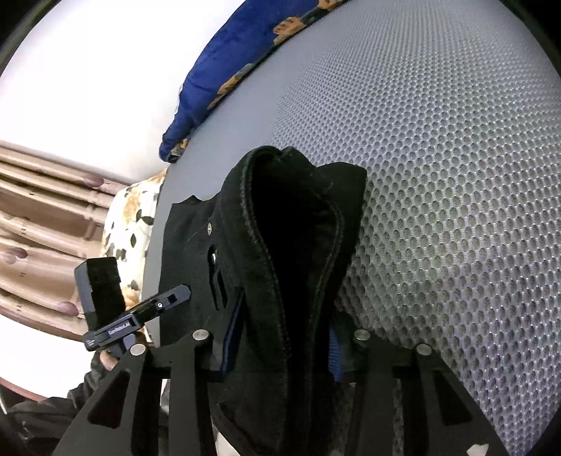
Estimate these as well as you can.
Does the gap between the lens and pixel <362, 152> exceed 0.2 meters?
No
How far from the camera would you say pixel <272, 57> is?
29.1 centimeters
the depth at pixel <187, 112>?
44.1 centimeters
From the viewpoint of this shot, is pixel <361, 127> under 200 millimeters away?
Yes
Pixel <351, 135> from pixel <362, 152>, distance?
1.9 centimeters
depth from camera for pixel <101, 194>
87.1 centimeters
